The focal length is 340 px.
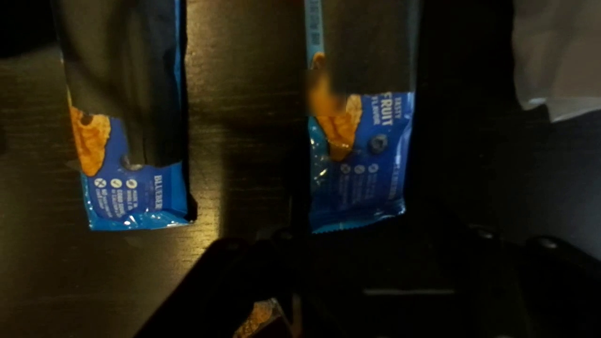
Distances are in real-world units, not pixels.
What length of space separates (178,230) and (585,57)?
0.641 feet

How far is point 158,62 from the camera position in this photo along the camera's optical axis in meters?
0.135

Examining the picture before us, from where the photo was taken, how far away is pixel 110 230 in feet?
0.619

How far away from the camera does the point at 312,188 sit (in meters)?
0.154

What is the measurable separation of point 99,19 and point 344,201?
0.392 feet

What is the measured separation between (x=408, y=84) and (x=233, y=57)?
0.072 metres

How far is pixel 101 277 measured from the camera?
0.678ft

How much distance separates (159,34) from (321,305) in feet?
0.372

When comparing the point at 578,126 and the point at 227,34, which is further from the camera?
the point at 578,126

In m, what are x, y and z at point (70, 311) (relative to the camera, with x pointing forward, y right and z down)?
(0.222, -0.150, 0.090)

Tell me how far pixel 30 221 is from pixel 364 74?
0.187m

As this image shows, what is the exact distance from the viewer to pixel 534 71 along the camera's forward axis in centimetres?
13.5

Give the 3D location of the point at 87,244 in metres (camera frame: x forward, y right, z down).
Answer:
(0.193, -0.121, 0.041)

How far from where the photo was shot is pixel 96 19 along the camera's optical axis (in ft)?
0.411

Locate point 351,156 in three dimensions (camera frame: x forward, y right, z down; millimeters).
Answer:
(145, 21, -6)

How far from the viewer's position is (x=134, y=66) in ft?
0.435

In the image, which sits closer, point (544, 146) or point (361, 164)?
point (361, 164)

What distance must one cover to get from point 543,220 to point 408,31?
5.58 inches

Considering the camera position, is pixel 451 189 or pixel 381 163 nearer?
pixel 381 163

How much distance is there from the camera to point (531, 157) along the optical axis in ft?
0.565

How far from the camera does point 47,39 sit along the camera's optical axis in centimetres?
13.7
